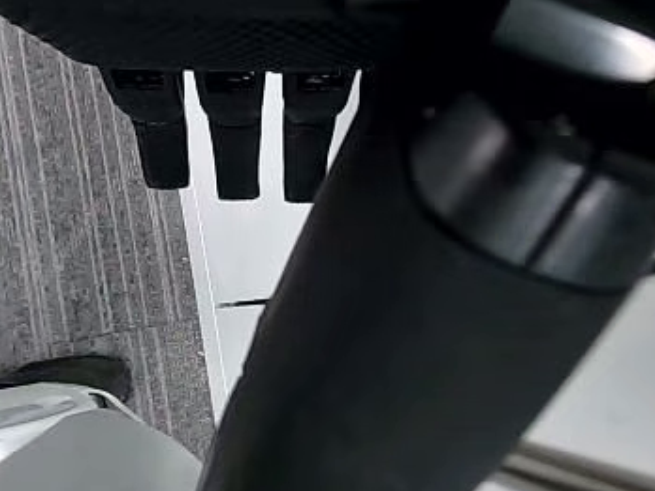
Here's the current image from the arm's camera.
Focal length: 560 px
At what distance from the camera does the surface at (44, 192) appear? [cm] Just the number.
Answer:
57.6
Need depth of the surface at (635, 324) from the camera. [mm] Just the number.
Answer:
121
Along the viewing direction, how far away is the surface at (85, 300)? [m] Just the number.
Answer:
0.582
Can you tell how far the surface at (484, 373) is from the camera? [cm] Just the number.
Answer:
5.2
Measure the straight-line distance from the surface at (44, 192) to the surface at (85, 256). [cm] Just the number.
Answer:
8.1
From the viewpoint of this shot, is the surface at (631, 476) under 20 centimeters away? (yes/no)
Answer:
Yes.
